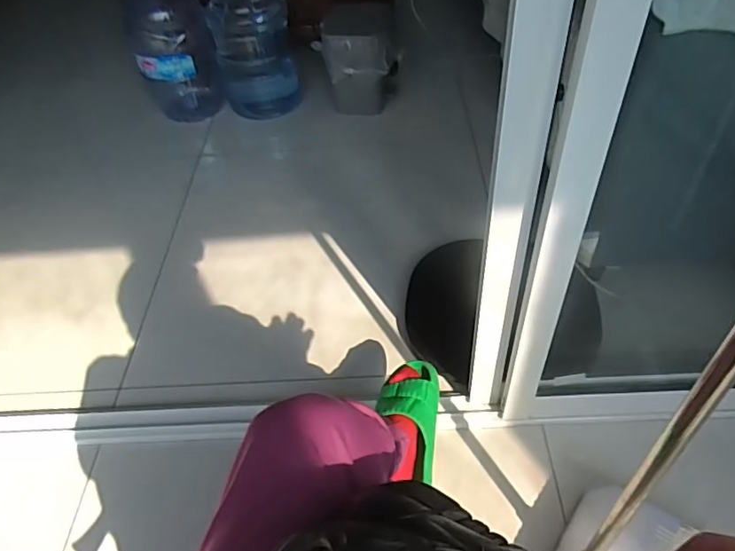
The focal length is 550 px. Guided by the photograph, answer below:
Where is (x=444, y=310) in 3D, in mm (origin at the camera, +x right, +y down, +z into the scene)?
(154, 71, 1086)

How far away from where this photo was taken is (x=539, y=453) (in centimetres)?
90.9

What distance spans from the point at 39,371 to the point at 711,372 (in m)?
1.178

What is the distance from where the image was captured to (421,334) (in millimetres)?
1075

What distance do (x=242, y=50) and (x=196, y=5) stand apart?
0.544ft

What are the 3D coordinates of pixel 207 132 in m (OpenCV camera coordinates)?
(-0.523, -0.463, 1.829)

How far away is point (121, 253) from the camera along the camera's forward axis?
4.818 feet

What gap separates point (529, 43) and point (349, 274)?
2.577 ft

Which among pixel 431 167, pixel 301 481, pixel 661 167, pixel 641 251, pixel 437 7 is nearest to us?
pixel 301 481

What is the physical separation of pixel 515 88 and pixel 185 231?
1019 mm

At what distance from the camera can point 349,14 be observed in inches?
63.59

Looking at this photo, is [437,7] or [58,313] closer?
[58,313]

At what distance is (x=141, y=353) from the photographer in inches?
44.74

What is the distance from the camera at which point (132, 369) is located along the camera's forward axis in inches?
43.74

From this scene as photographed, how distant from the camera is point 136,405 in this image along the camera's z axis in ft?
3.452

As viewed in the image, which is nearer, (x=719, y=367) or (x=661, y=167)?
(x=719, y=367)

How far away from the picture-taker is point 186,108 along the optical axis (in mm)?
1817

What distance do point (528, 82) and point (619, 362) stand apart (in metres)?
0.911

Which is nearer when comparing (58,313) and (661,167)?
(661,167)

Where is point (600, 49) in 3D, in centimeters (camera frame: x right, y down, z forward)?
(20.4, -19.6, 48.8)

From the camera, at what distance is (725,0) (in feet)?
2.424

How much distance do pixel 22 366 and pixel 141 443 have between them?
1.162 ft

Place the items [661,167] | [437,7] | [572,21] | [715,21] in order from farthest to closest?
[437,7]
[661,167]
[715,21]
[572,21]
